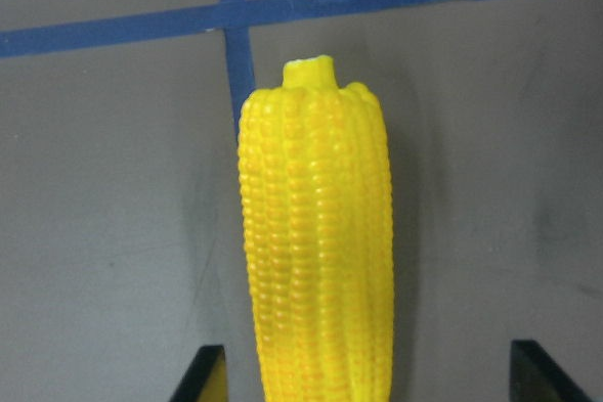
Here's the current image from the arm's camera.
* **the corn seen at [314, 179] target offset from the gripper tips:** left by 0.6 in, up by 2.4 in, back by 0.4 in
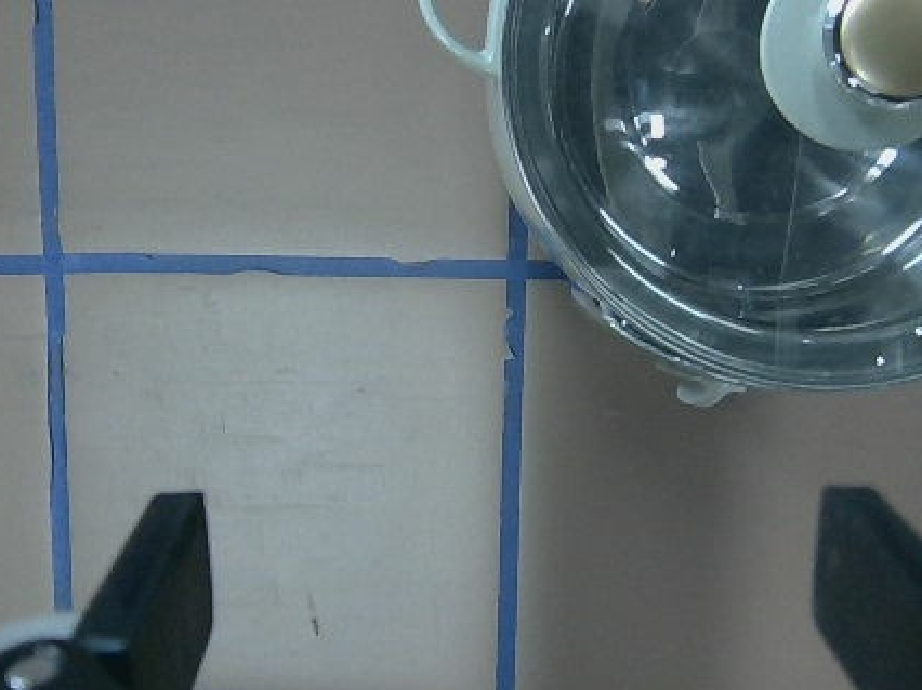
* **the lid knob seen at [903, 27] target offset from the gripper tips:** right by 4.8 in, up by 3.2 in, forward by 6.3 in
